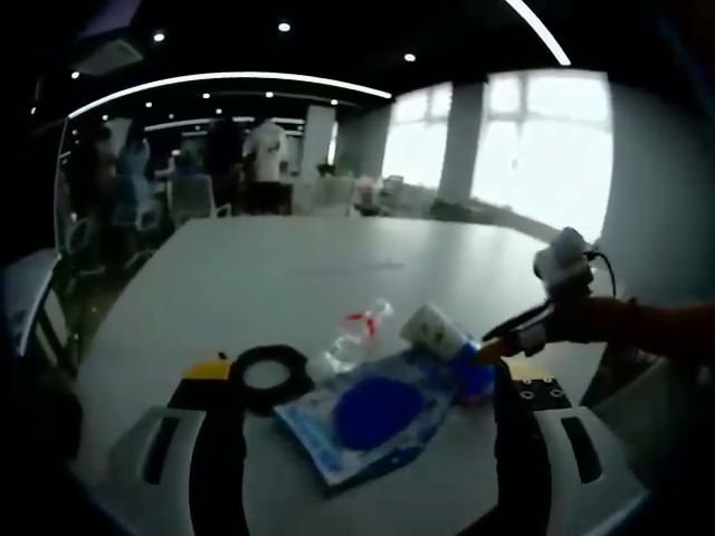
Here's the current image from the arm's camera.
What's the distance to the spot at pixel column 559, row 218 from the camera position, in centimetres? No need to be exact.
170 centimetres from the camera.
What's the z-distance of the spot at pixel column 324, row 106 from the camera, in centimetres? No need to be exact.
Its depth is about 473 centimetres.
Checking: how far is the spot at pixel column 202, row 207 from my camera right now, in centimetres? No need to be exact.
It's roughly 178 centimetres from the lens.
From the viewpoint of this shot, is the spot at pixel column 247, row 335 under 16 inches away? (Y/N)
Y.
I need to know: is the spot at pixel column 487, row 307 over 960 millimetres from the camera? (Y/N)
N.
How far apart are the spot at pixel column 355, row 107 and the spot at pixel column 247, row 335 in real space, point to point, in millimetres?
roughly 6344 millimetres
